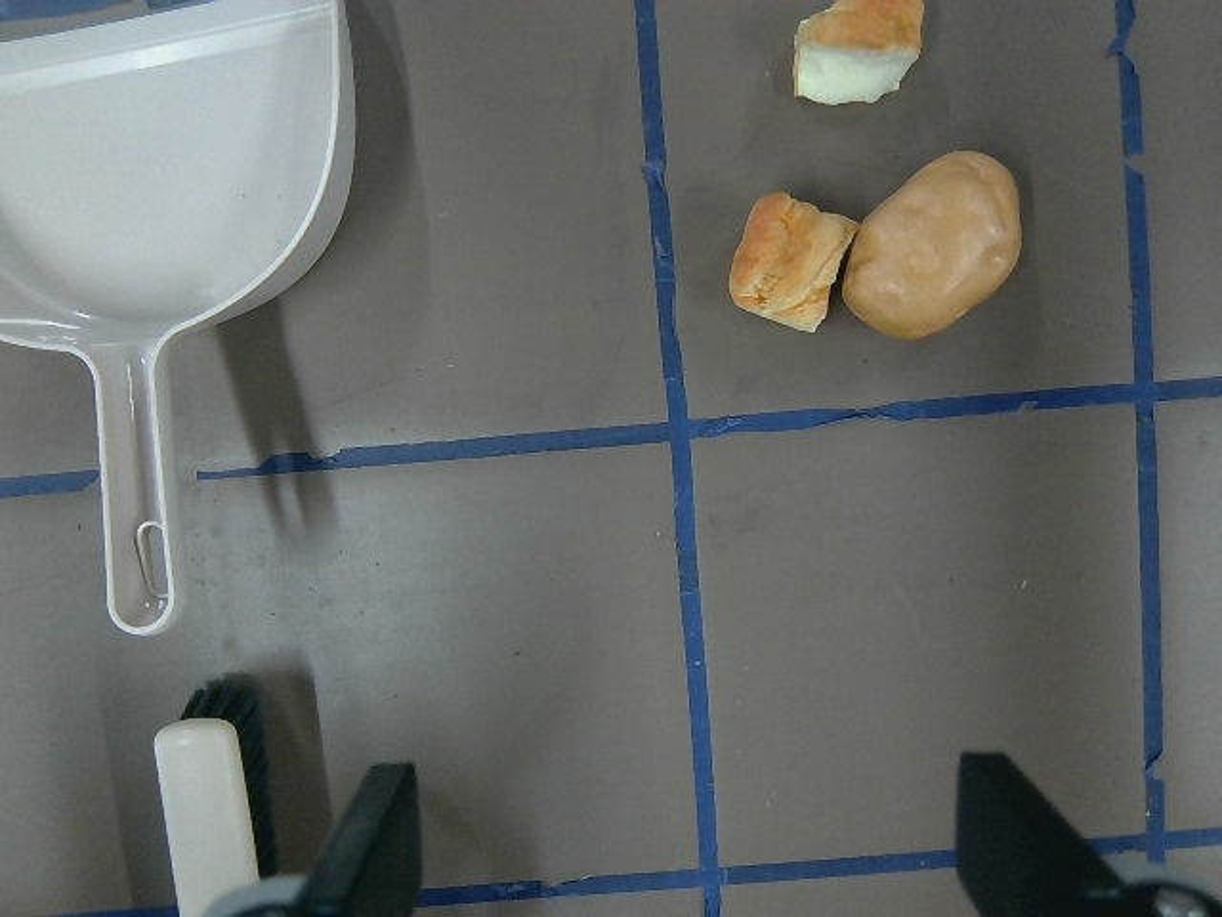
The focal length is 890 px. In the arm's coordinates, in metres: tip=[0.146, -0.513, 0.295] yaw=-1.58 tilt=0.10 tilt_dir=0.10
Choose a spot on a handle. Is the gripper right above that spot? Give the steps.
Handle: at (134, 444)
Going straight down, the gripper lands at: (646, 561)
Error right in the picture ≈ -0.224 m
Error up in the picture ≈ 0.065 m
Picture right, in the arm's axes = (cos(yaw), sin(yaw)) = (cos(-1.58), sin(-1.58)) = (-0.009, -1.000)
Picture up, in the arm's axes = (-sin(yaw), cos(yaw)) = (1.000, -0.009)
Move = error right × picture right + error up × picture up = -0.224 × (-0.009, -1.000) + 0.065 × (1.000, -0.009) = (0.067, 0.223) m
Goal = tip + move = (0.146, -0.513) + (0.067, 0.223) = (0.213, -0.290) m
Length of the move = √(0.067² + 0.223²) = 0.233 m
Lined up (within 0.02 m)? 0.233 ≥ 0.02, so no
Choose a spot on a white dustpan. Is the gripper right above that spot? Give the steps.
White dustpan: at (176, 144)
Going straight down, the gripper lands at: (646, 561)
Error right in the picture ≈ -0.232 m
Error up in the picture ≈ 0.215 m
Picture right, in the arm's axes = (cos(yaw), sin(yaw)) = (cos(-1.58), sin(-1.58)) = (-0.009, -1.000)
Picture up, in the arm's axes = (-sin(yaw), cos(yaw)) = (1.000, -0.009)
Move = error right × picture right + error up × picture up = -0.232 × (-0.009, -1.000) + 0.215 × (1.000, -0.009) = (0.217, 0.230) m
Goal = tip + move = (0.146, -0.513) + (0.217, 0.230) = (0.363, -0.283) m
Length of the move = √(0.217² + 0.230²) = 0.316 m
Lined up (within 0.02 m)? 0.316 ≥ 0.02, so no
